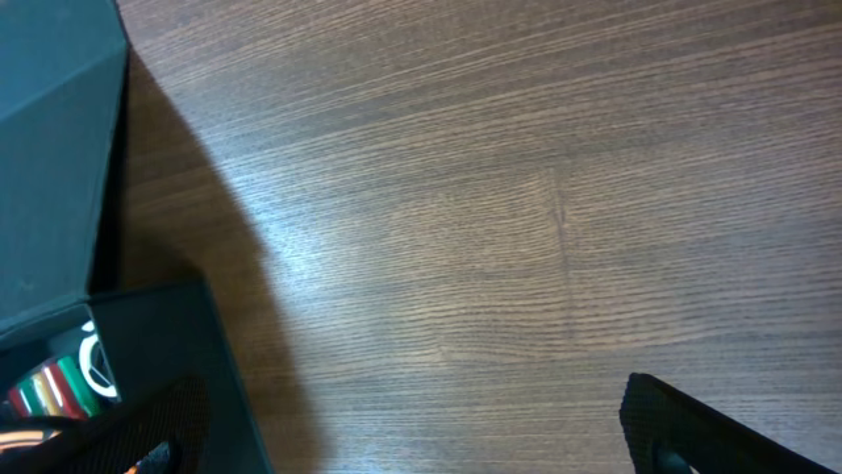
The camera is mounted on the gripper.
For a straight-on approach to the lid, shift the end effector 253 millimeters left and 73 millimeters up.
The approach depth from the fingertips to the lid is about 257 millimeters.
